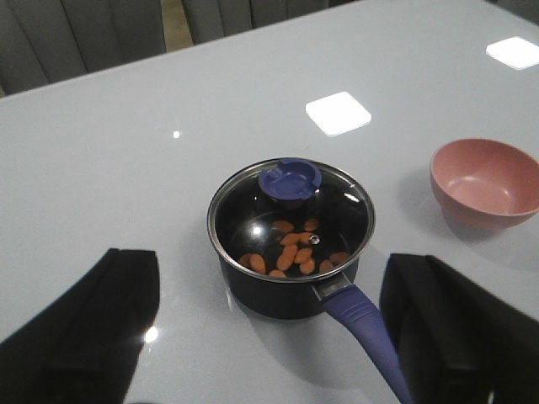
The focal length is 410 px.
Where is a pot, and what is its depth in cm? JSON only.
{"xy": [301, 250], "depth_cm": 47.9}
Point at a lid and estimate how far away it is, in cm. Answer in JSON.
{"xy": [304, 231], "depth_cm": 50.1}
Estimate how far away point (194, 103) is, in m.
0.72
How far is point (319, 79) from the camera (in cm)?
76.0
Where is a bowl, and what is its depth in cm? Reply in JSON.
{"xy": [483, 178], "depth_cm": 53.4}
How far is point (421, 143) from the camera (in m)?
0.62
